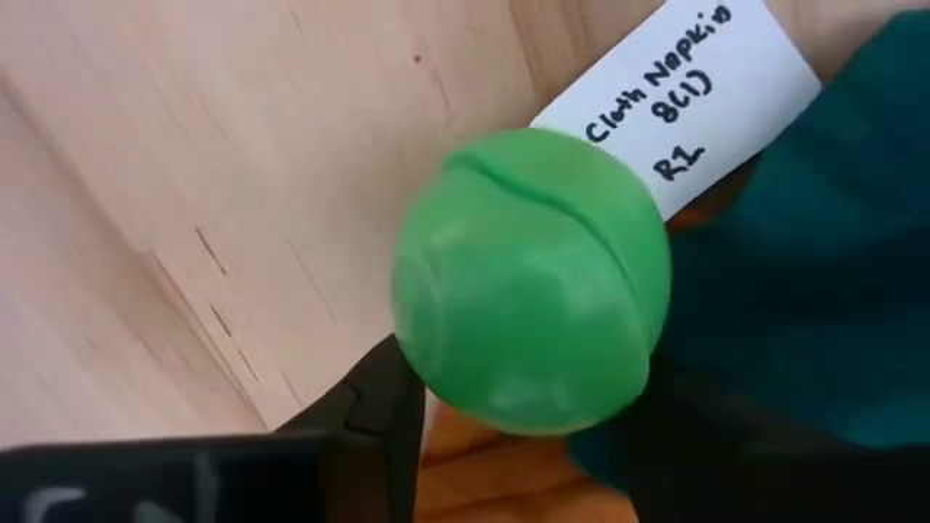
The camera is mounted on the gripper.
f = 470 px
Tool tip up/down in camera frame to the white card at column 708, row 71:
up
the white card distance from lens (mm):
92
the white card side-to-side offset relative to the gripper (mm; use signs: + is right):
39
